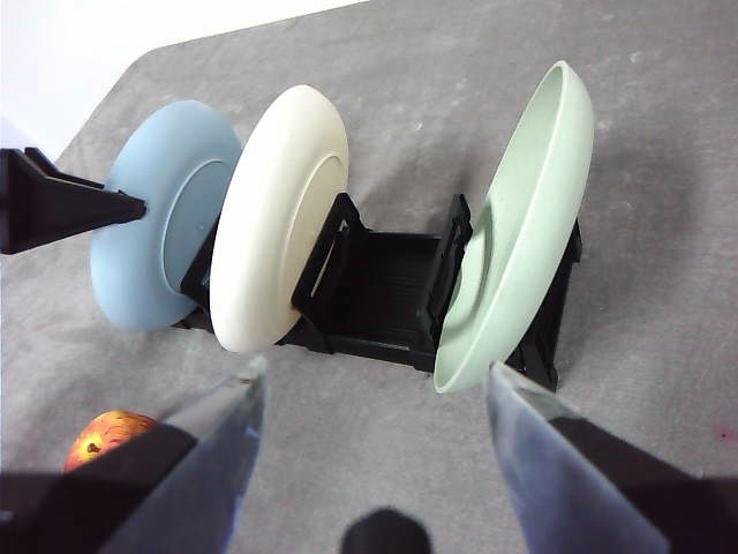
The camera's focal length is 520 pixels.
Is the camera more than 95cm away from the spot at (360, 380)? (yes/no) No
